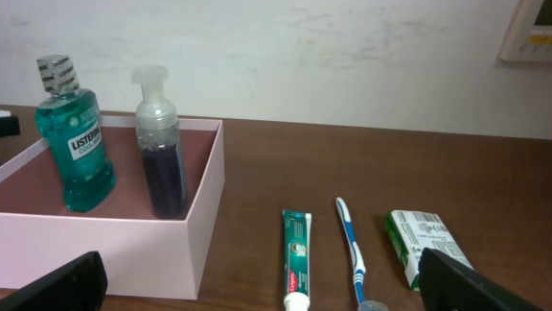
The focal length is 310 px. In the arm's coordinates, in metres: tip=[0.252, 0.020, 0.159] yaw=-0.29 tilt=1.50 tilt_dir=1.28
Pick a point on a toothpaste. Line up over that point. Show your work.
Toothpaste: at (298, 221)
Spot straight below the gripper: below the image
Offset right in the image ≈ 0.052 m
Offset up in the image ≈ 0.203 m
Image right, in the arm's axes = (cos(yaw), sin(yaw)) = (cos(-0.29), sin(-0.29)) = (0.958, -0.286)
Image up, in the arm's axes = (-sin(yaw), cos(yaw)) = (0.286, 0.958)
Move = offset right × image right + offset up × image up = 0.052 × (0.958, -0.286) + 0.203 × (0.286, 0.958) = (0.108, 0.180) m
New position = tip + move = (0.252, 0.020) + (0.108, 0.180) = (0.360, 0.200) m
Length of the move = √(0.108² + 0.180²) = 0.210 m
Lined up before the move (within 0.02 m)? 0.210 ≥ 0.02, so no
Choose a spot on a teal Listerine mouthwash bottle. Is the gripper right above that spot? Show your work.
Teal Listerine mouthwash bottle: at (68, 111)
Spot straight below the gripper: below the image
Offset right in the image ≈ -0.193 m
Offset up in the image ≈ 0.234 m
Image right, in the arm's axes = (cos(yaw), sin(yaw)) = (cos(-0.29), sin(-0.29)) = (0.958, -0.286)
Image up, in the arm's axes = (-sin(yaw), cos(yaw)) = (0.286, 0.958)
Move = offset right × image right + offset up × image up = -0.193 × (0.958, -0.286) + 0.234 × (0.286, 0.958) = (-0.118, 0.279) m
New position = tip + move = (0.252, 0.020) + (-0.118, 0.279) = (0.134, 0.299) m
Length of the move = √((-0.118)² + 0.279²) = 0.303 m
Lined up (within 0.02 m)? 0.303 ≥ 0.02, so no
